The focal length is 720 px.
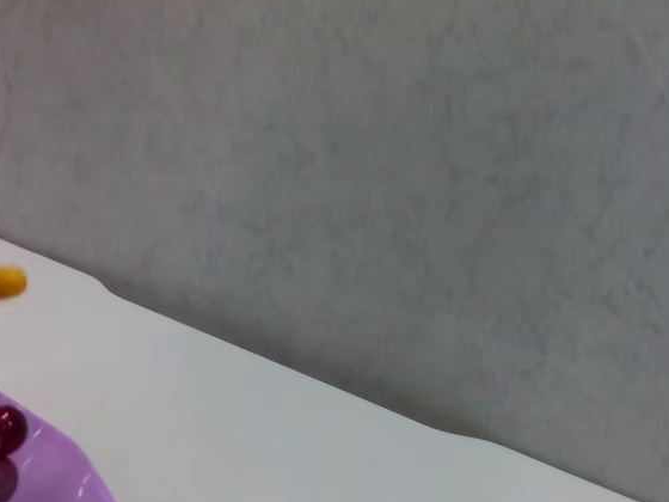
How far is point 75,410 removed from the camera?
0.45 meters

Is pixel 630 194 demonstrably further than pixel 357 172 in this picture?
No

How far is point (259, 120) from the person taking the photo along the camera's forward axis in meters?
0.64

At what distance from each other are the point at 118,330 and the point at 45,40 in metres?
0.32

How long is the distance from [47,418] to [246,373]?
18.2cm

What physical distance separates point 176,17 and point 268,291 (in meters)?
0.26

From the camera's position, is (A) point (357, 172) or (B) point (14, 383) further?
(A) point (357, 172)

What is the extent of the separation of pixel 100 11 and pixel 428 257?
389mm

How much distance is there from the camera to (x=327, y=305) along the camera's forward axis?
2.070 feet

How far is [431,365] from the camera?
1.970 ft

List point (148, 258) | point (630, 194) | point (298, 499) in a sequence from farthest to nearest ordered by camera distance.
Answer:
1. point (148, 258)
2. point (630, 194)
3. point (298, 499)

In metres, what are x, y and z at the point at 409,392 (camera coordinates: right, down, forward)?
(0.063, 0.120, 0.613)

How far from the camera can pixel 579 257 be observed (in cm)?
54.5

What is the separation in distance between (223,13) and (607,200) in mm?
357

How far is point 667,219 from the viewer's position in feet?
1.71

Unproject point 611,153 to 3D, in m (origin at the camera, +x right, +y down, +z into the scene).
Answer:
(0.200, -0.070, 0.530)

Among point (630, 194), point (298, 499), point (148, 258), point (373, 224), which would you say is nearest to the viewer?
point (298, 499)

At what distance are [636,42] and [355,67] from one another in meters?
0.21

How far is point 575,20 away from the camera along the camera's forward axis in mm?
531

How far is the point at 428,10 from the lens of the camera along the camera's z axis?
568 mm

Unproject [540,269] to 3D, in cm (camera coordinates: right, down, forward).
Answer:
(15.8, 1.4, 55.7)

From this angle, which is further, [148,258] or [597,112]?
[148,258]

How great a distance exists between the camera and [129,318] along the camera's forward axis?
633 millimetres
